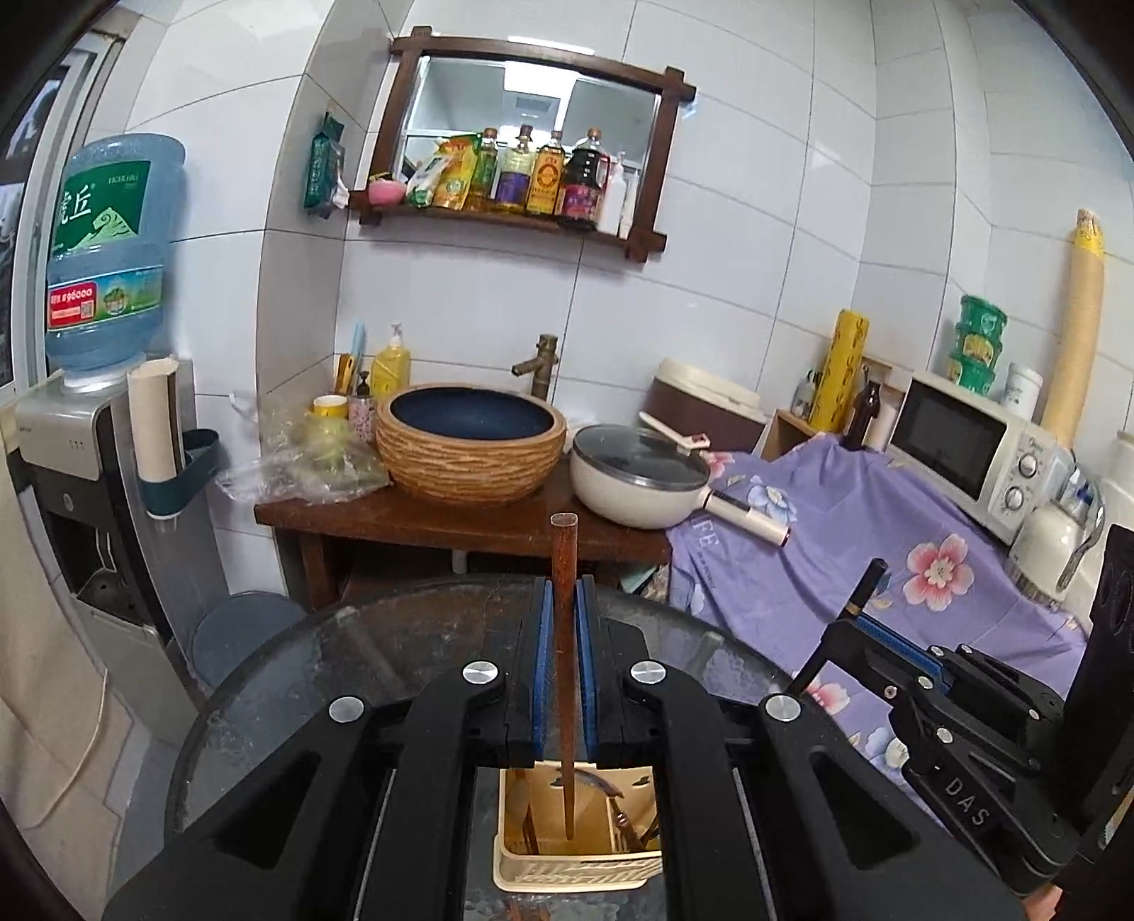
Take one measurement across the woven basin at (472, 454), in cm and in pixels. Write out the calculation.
True size: about 34.6 cm
Edges: (374, 430), (557, 460)
Size in the image = sqrt((557 - 374)^2 + (460 - 430)^2) = 185 px
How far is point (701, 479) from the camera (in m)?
0.795
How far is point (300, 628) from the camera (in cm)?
44.4
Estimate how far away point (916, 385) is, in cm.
79.2
